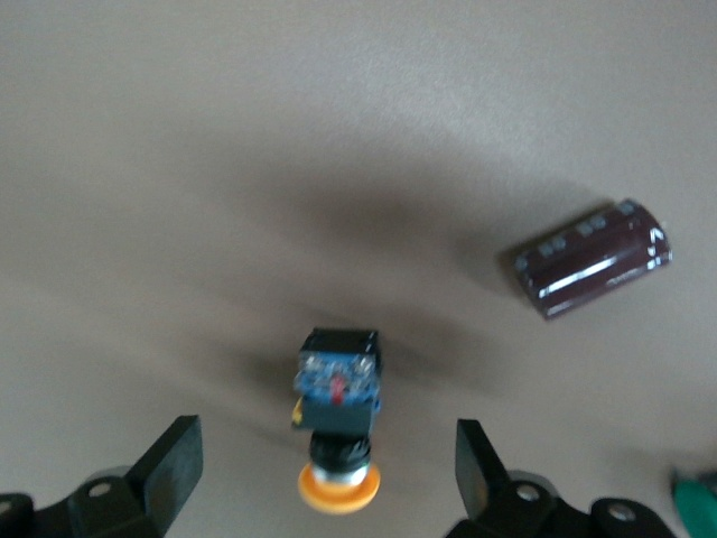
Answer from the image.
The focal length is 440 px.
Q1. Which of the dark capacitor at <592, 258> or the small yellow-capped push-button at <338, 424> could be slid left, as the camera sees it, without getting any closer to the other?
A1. the small yellow-capped push-button

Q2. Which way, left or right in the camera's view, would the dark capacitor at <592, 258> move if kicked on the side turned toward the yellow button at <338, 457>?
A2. right

